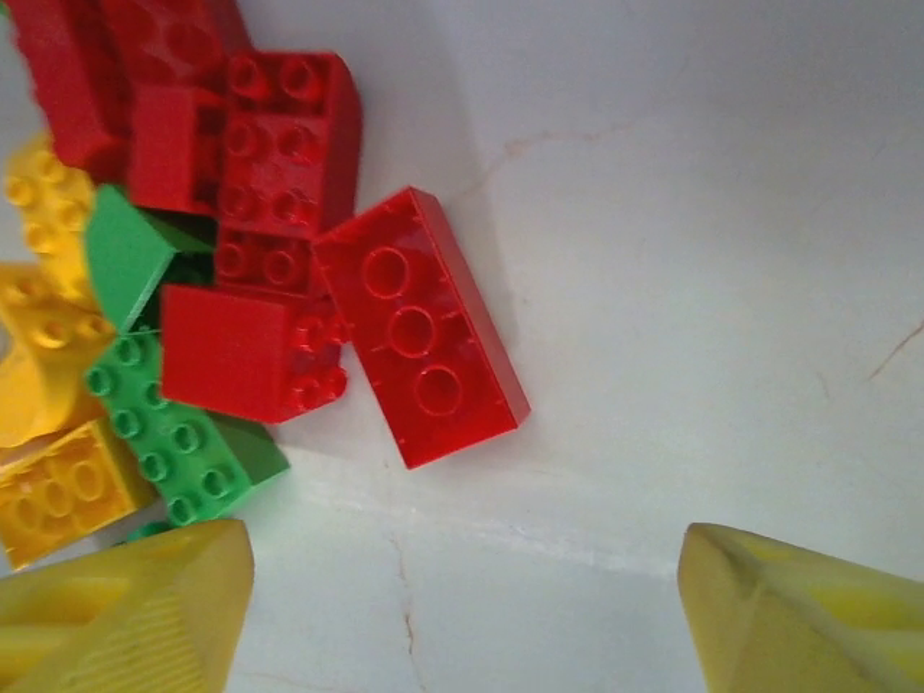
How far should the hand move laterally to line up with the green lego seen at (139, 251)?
The off-center distance of the green lego seen at (139, 251) from the gripper centerline is 0.088 m left.
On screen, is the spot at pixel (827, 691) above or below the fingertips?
In the photo, the spot at pixel (827, 691) is below the fingertips.
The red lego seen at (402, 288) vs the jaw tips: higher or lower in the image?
The red lego seen at (402, 288) is higher in the image.
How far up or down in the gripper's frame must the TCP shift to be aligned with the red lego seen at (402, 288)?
In the gripper's frame, the vertical correction needed to align with the red lego seen at (402, 288) is 0.022 m up.
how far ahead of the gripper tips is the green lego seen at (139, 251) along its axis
The forward offset of the green lego seen at (139, 251) from the gripper's fingertips along the approach axis is 0.078 m.
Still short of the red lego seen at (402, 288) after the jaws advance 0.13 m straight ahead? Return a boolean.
False
